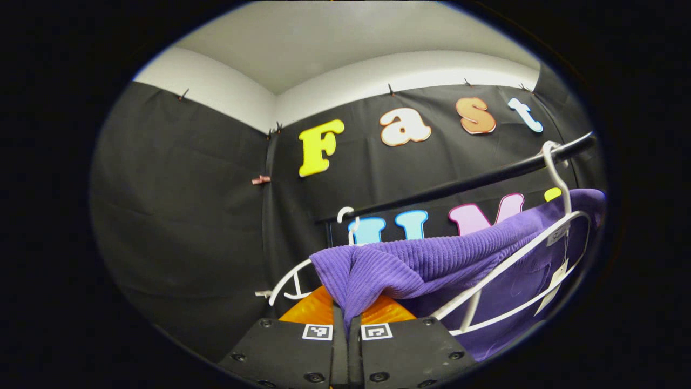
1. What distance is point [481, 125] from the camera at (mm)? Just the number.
564
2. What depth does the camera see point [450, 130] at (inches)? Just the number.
25.0
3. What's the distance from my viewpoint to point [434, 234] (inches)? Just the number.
22.1
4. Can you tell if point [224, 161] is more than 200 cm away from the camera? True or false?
False.
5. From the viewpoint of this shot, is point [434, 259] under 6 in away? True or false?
True.
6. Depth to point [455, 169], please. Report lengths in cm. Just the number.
59.1
